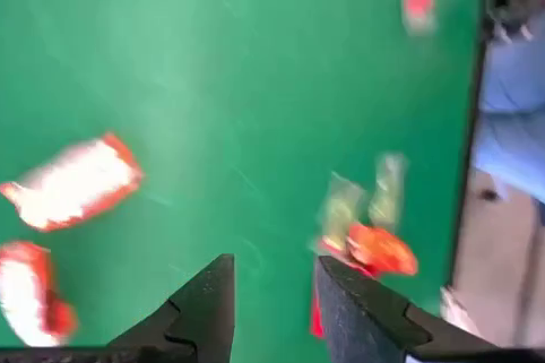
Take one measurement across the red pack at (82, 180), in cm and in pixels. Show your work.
True size ≈ 8.3 cm
Endpoints: (19, 215), (133, 154)
Size in pixels = √((133 − 19)² + (215 − 154)²) = 129 px
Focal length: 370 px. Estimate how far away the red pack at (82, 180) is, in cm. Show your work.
Distance from the camera = focal length × true size / size in pixels = 370 × 8.3 / 129 = 23.8 cm
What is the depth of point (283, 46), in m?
0.299
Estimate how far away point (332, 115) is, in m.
0.326
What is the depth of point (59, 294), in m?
0.259
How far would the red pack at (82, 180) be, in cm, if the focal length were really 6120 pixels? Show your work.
Distance from the camera = focal length × true size / size in pixels = 6120 × 8.3 / 129 = 393.8 cm
